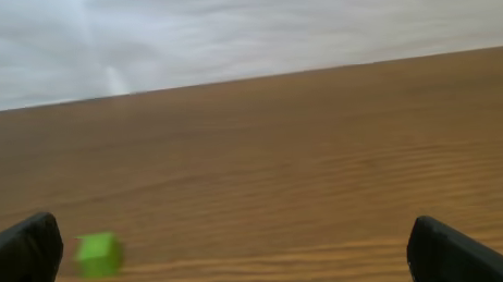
### Sideways move to line up with the green cube near x=99, y=253, please.
[A] left by 5 inches
[B] right by 5 inches
A

### Estimate how much forward motion is left before the fingertips come level with the green cube near x=99, y=253.
[A] 12 inches
[B] 8 inches
[C] 6 inches
[D] 4 inches
C

### Using the camera on my hand, how far up or down is the green cube near x=99, y=253 from where I point?
[A] down by 7 inches
[B] up by 7 inches
A

